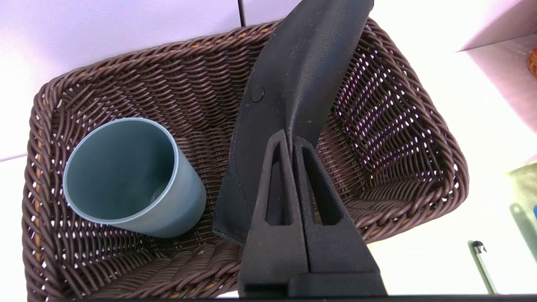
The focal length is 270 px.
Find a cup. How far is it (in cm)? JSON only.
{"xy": [135, 189], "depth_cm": 24.6}
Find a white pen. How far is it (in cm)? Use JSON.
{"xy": [483, 257], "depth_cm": 24.7}
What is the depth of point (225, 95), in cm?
28.4
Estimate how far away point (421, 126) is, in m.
0.211
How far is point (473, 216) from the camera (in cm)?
26.4
